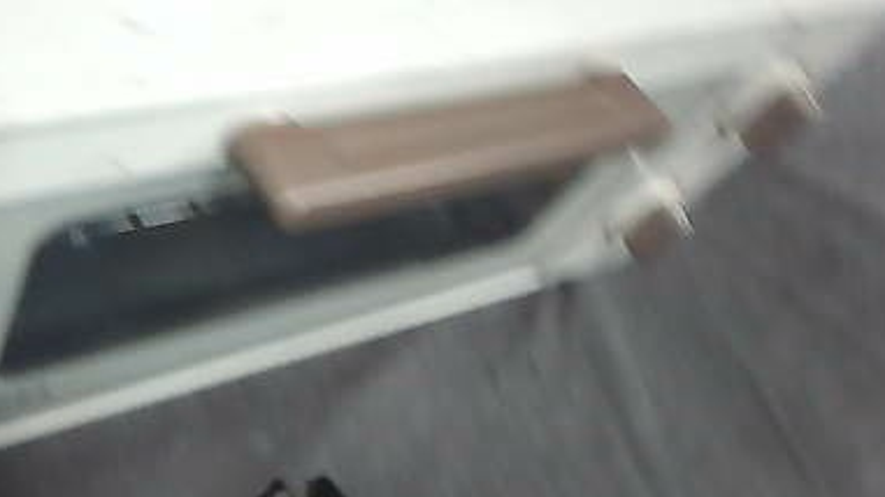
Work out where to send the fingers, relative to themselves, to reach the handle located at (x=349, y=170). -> Right 11 mm / up 4 mm / forward 125 mm
